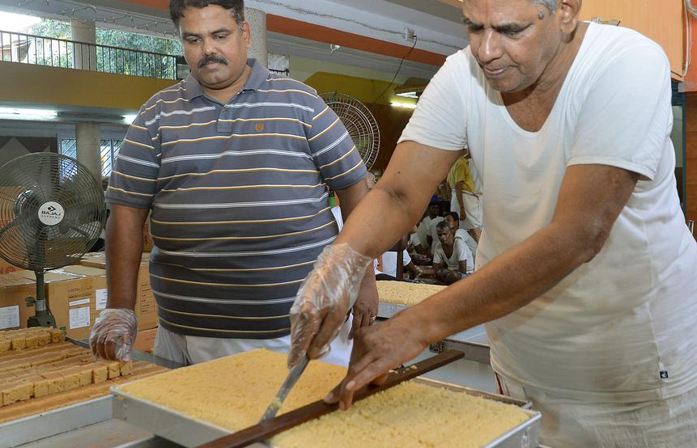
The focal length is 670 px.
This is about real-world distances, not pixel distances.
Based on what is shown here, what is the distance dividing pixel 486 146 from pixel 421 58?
9048mm

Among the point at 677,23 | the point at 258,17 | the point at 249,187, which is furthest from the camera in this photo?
the point at 677,23

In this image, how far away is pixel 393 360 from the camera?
3.68 feet

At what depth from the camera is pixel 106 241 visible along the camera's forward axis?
2140 millimetres

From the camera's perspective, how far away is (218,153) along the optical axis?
1.97 m

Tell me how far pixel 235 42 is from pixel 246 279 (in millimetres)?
708

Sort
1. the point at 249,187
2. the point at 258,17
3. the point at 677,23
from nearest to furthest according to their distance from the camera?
the point at 249,187, the point at 258,17, the point at 677,23

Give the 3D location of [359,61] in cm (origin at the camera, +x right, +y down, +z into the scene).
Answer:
(18, -260, 1066)

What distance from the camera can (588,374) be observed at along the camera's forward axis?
139 cm

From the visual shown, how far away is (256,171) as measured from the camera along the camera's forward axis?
1.95 metres

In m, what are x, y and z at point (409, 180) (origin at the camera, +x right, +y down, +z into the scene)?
(0.13, -0.09, 1.45)

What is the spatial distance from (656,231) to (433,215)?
331 inches

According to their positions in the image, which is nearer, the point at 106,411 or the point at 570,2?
the point at 570,2

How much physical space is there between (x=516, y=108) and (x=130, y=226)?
1.26m

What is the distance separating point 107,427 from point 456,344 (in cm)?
135

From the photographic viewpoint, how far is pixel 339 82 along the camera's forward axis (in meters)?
12.6

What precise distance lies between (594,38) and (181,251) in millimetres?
1298

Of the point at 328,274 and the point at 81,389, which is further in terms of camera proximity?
the point at 81,389

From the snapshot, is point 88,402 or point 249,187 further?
point 249,187

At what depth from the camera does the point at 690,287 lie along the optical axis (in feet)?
4.61

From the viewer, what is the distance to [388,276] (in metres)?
4.82

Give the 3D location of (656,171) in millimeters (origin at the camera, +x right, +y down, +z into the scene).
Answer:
(599, -103, 1265)

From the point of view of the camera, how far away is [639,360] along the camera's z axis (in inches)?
53.4
